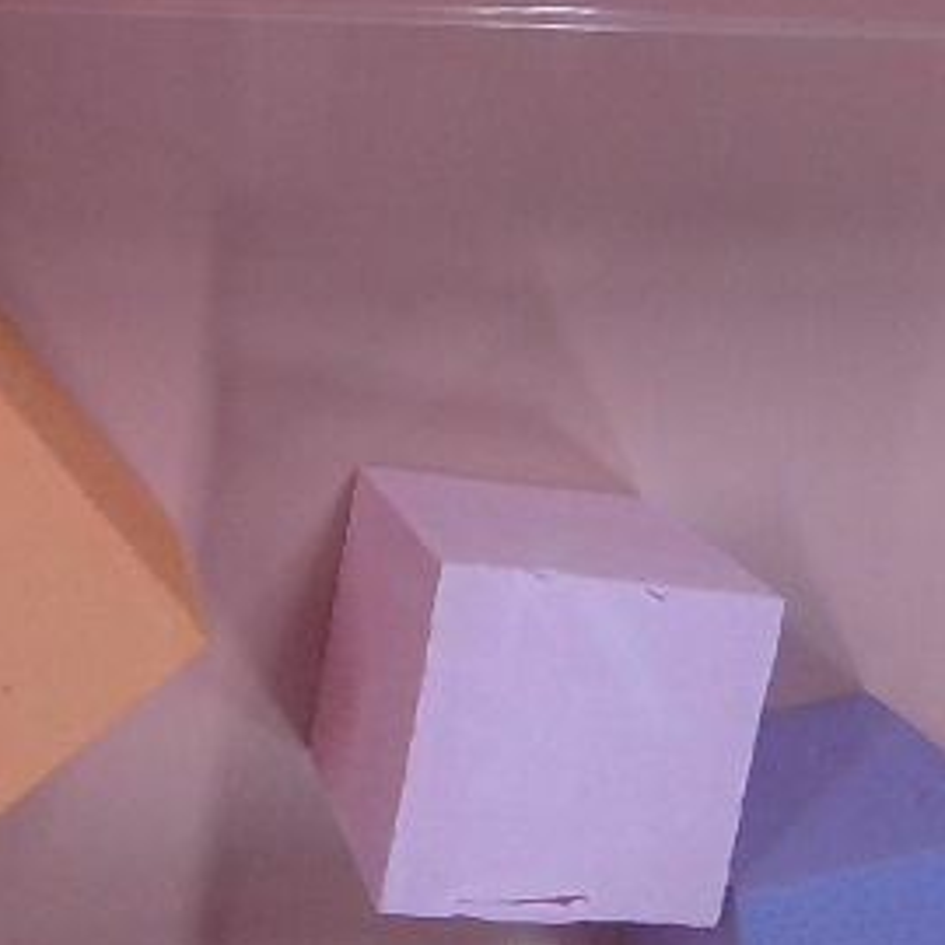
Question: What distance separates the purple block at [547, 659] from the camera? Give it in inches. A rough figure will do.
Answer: 11

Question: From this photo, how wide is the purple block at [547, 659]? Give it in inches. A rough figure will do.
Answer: 3

